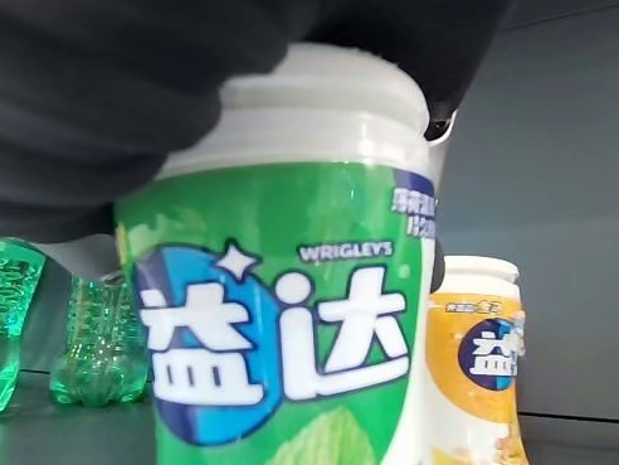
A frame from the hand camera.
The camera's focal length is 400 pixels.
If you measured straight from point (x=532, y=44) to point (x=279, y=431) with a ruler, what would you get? Somewhere around 37.0 cm.
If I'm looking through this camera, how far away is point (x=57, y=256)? Maybe 9.1 cm.
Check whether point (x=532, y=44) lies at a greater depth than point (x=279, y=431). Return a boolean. True
